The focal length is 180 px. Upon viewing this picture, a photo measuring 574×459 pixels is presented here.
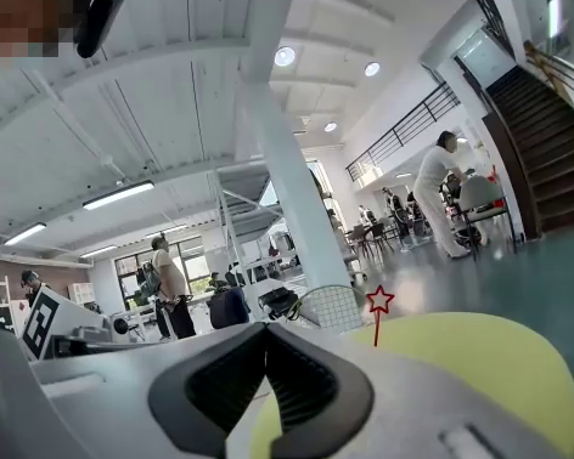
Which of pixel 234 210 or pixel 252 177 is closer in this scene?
pixel 252 177

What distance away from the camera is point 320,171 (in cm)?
733.8

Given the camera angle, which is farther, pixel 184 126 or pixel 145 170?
pixel 145 170

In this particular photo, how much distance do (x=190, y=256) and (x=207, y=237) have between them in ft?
2.487

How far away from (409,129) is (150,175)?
7.147 meters

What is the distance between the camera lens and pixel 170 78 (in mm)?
1238

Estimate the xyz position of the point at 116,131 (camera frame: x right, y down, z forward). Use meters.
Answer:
(-1.889, -1.130, 1.422)

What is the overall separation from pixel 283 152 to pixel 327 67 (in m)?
6.049

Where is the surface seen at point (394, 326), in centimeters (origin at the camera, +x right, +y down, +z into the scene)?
(32.8, 28.6, 48.1)

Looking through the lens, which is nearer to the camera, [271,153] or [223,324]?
[271,153]

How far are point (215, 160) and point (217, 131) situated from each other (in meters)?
0.631

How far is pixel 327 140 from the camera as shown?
24.400 ft

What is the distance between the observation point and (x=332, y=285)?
47.81 inches

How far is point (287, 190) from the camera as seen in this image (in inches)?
51.41

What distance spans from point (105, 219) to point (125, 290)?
214.1 cm

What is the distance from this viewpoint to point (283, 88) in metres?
5.281

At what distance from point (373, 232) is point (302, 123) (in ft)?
15.268

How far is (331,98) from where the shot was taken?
6.393 meters

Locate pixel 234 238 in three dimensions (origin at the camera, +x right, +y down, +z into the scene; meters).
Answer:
(-0.403, 0.069, 1.360)

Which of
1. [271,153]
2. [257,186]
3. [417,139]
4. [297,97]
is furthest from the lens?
[297,97]

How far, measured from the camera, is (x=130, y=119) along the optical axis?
1.406m

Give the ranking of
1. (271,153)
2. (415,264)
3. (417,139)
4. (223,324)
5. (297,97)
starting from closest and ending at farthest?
(271,153) → (223,324) → (415,264) → (417,139) → (297,97)

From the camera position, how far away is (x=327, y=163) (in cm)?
743.6
